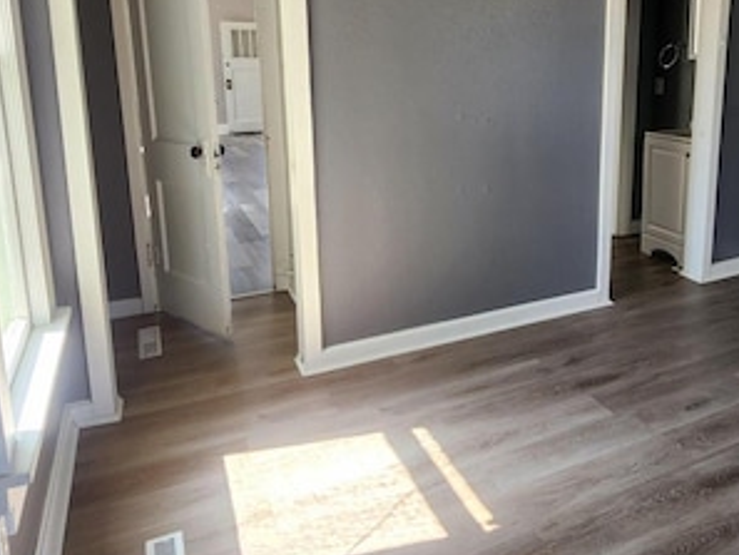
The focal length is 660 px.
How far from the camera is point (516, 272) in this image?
339 centimetres

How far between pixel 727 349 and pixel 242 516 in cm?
223

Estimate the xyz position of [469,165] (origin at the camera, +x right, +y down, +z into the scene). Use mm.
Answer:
(498, -548, 3117)

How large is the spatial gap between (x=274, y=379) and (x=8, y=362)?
1.16m

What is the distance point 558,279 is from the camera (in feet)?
11.5

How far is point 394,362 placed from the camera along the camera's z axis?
126 inches

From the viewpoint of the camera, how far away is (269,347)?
11.3ft

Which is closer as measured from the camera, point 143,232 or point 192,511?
point 192,511

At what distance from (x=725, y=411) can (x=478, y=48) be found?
6.27 feet

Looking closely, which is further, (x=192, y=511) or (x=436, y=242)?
(x=436, y=242)

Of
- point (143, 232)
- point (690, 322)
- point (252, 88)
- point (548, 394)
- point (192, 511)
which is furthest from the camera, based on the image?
point (252, 88)

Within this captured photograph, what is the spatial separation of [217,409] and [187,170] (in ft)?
3.96

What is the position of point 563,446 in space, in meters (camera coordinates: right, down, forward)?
(0.74, 0.61, 2.44)

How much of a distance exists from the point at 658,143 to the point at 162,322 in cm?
322

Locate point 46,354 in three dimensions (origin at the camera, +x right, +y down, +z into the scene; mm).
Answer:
(-931, 204, 2322)

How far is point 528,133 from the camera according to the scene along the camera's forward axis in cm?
316

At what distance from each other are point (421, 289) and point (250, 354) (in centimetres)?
86

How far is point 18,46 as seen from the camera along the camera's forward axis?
7.68ft

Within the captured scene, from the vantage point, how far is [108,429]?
2.89m

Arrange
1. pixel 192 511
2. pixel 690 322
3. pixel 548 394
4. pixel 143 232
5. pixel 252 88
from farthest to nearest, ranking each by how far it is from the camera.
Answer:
pixel 252 88 → pixel 143 232 → pixel 690 322 → pixel 548 394 → pixel 192 511

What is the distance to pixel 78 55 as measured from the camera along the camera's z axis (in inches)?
100

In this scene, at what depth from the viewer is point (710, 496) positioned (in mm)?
2091

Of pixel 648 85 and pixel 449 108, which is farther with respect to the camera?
pixel 648 85
